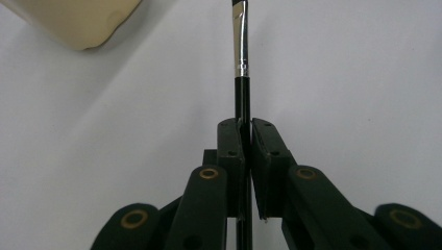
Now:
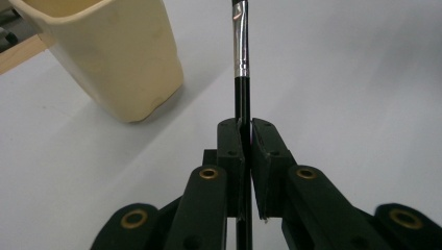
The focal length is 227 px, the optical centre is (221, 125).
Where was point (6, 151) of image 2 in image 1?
out of view
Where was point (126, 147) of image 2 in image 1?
[85, 83]
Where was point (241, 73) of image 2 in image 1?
moved
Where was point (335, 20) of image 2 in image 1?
out of view
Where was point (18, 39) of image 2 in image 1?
out of view
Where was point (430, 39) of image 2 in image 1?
out of view
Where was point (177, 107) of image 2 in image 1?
[145, 26]
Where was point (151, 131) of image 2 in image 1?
[115, 60]
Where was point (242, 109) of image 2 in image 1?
on the gripper
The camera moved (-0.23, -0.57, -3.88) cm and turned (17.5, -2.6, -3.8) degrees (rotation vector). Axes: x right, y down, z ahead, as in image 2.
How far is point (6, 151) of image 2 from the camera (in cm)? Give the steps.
Match in image 1: out of view, so can't triangulate
Estimated depth ≈ 21.4 cm
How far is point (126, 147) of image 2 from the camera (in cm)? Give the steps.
Match in image 1: (85, 83)
Lens distortion: small
Corrected for the turn = (85, 83) rotated by (-17.5, 2.6, 3.8) degrees = (101, 145)
Disparity in x = 101 - 126 = -25 px
Pixels from centre = 101 - 221 = -120 px
Depth = (focal length · move right - pixels from centre · move ahead) / disparity = (227 · (-0.23) - (-120) · (-3.88)) / (-25) = (-52.21 - 465.6) / (-25) = -517.81 / (-25) = 20.7 cm
